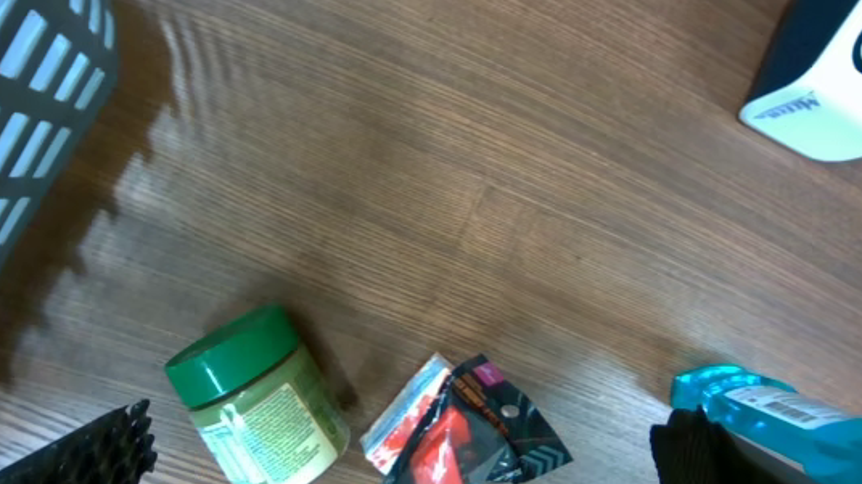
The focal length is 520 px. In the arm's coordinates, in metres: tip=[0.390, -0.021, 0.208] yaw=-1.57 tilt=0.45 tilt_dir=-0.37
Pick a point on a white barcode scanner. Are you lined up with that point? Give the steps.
White barcode scanner: pixel (830, 100)
Going straight down, the gripper lands at: (334, 295)
Offset right in the image: about 0.282 m
Offset up in the image: about 0.119 m
Image right, in the arm's axes = (cos(yaw), sin(yaw)) = (cos(-1.57), sin(-1.57)) = (0.001, -1.000)
Image up, in the arm's axes = (-sin(yaw), cos(yaw)) = (1.000, 0.001)
Move = offset right * image right + offset up * image up = 0.282 * (0.001, -1.000) + 0.119 * (1.000, 0.001) = (0.119, -0.282) m
Goal = tip + move = (0.390, -0.021) + (0.119, -0.282) = (0.509, -0.303) m
Length of the move = sqrt(0.119^2 + (-0.282)^2) = 0.306 m
Lined up (within 0.02 m)? 0.306 >= 0.02, so no
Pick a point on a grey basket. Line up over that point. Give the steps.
Grey basket: pixel (2, 55)
Going straight down, the gripper lands at: (334, 295)
Offset right in the image: about -0.111 m
Offset up in the image: about 0.092 m
Image right, in the arm's axes = (cos(yaw), sin(yaw)) = (cos(-1.57), sin(-1.57)) = (0.001, -1.000)
Image up, in the arm's axes = (-sin(yaw), cos(yaw)) = (1.000, 0.001)
Move = offset right * image right + offset up * image up = -0.111 * (0.001, -1.000) + 0.092 * (1.000, 0.001) = (0.092, 0.111) m
Goal = tip + move = (0.390, -0.021) + (0.092, 0.111) = (0.482, 0.090) m
Length of the move = sqrt(0.092^2 + 0.111^2) = 0.144 m
Lined up to begin with (within 0.02 m)? 0.144 >= 0.02, so no
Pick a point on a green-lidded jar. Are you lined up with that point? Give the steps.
Green-lidded jar: pixel (245, 375)
Going straight down, the gripper lands at: (334, 295)
Offset right in the image: about -0.045 m
Offset up in the image: about -0.029 m
Image right, in the arm's axes = (cos(yaw), sin(yaw)) = (cos(-1.57), sin(-1.57)) = (0.001, -1.000)
Image up, in the arm's axes = (-sin(yaw), cos(yaw)) = (1.000, 0.001)
Move = offset right * image right + offset up * image up = -0.045 * (0.001, -1.000) + (-0.029) * (1.000, 0.001) = (-0.029, 0.045) m
Goal = tip + move = (0.390, -0.021) + (-0.029, 0.045) = (0.361, 0.024) m
Length of the move = sqrt((-0.029)^2 + 0.045^2) = 0.054 m
Lined up (within 0.02 m)? 0.054 >= 0.02, so no
